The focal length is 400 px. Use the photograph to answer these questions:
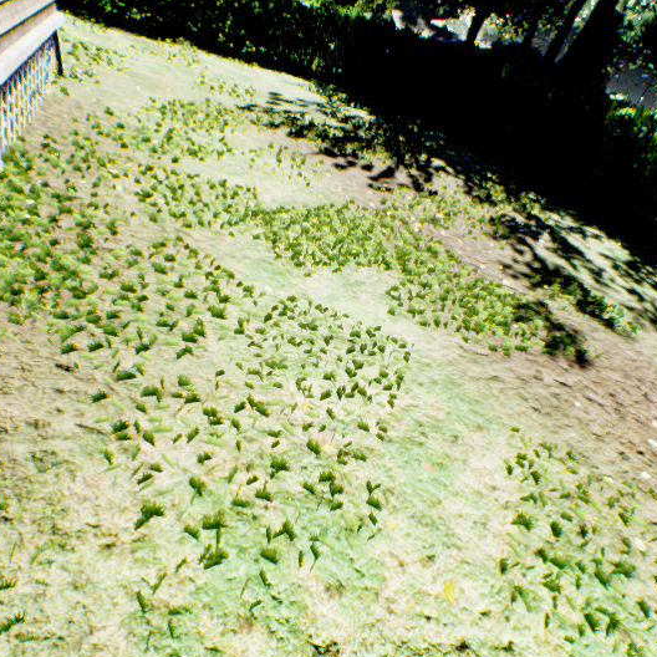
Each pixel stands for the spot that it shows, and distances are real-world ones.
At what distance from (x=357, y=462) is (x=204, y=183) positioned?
14.1 ft

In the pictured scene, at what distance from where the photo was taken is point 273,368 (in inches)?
124

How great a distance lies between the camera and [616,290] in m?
6.25

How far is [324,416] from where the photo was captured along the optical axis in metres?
2.88

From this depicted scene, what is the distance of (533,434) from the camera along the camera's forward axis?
3.25 meters

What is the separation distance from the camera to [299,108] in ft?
35.7

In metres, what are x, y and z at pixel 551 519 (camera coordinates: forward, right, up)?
(2.66, 1.58, -1.35)

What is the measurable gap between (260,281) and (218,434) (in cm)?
200

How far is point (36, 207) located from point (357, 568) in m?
4.27

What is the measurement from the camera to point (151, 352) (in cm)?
296

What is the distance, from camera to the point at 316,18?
15.8 meters

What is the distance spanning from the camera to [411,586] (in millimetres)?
2078

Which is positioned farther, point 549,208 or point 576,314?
point 549,208

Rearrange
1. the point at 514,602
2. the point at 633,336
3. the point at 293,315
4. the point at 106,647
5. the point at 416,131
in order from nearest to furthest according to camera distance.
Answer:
the point at 106,647
the point at 514,602
the point at 293,315
the point at 633,336
the point at 416,131

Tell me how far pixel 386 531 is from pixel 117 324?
245cm

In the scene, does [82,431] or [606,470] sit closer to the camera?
[82,431]

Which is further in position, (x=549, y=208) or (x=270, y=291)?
(x=549, y=208)

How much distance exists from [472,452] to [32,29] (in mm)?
7760

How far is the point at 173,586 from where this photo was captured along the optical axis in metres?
1.80

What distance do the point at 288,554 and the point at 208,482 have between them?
0.60 m

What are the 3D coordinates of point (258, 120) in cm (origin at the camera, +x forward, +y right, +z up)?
(914, -152, 453)

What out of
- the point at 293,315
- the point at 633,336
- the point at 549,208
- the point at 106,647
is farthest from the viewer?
the point at 549,208

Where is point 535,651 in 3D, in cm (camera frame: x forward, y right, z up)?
(198, 111, -173)
